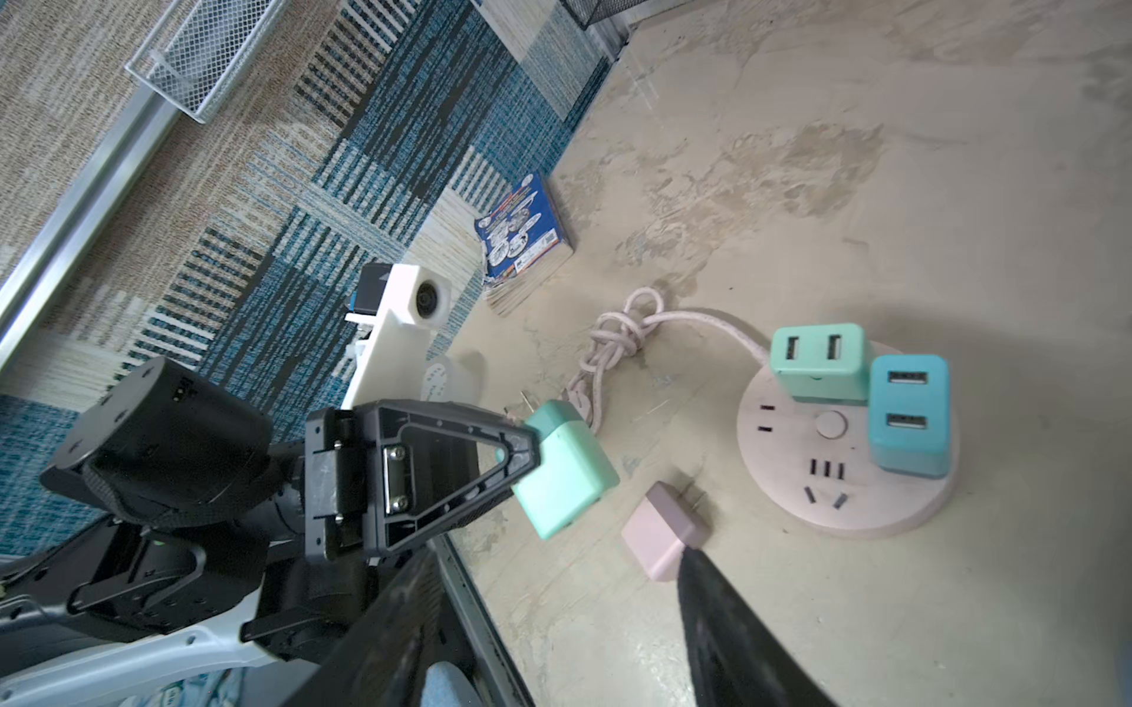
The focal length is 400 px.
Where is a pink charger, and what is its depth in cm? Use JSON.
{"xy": [662, 528], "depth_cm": 25.9}
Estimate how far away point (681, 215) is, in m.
0.396
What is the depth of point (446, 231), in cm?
63.2
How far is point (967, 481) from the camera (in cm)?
19.6
